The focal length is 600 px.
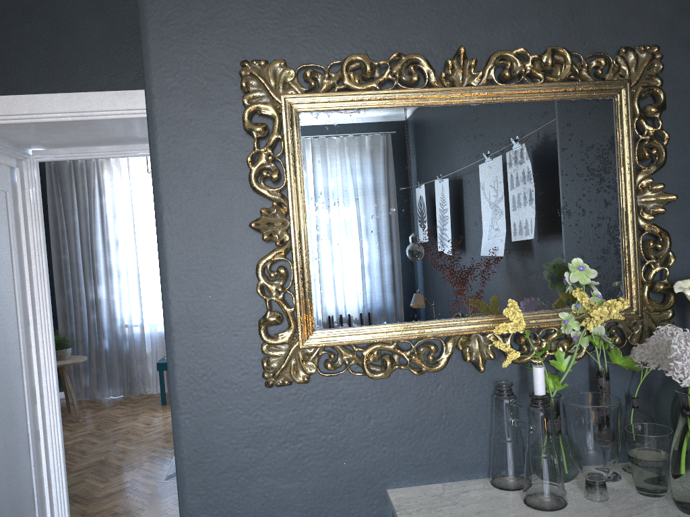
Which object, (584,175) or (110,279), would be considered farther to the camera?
(110,279)

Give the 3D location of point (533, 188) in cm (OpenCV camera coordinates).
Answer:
(47, -20, 148)

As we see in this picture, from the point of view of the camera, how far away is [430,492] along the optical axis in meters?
1.45

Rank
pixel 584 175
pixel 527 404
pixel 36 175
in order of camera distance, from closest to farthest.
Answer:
pixel 527 404, pixel 584 175, pixel 36 175

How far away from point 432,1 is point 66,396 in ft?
20.1

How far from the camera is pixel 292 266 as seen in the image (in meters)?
1.41

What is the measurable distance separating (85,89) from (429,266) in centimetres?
178

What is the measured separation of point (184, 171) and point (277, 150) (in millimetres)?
224

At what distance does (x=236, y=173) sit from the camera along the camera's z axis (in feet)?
4.66

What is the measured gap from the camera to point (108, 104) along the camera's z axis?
2.44 metres

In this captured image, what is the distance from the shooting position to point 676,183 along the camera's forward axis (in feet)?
5.04

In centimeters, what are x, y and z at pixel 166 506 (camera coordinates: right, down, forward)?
(-114, 152, 381)

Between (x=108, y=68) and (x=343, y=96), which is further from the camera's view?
(x=108, y=68)

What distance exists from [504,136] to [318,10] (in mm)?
542

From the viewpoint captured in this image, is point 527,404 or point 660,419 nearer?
point 527,404

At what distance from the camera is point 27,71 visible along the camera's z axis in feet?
8.00

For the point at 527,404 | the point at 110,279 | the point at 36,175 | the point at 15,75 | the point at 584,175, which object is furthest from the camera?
the point at 110,279

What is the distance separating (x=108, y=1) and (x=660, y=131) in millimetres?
2148

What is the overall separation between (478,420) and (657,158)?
0.79 metres

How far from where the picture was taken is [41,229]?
132 inches

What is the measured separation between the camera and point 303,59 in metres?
1.43

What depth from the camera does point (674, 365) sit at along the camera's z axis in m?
1.16

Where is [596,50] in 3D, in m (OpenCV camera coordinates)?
(0.63, -0.55, 1.50)
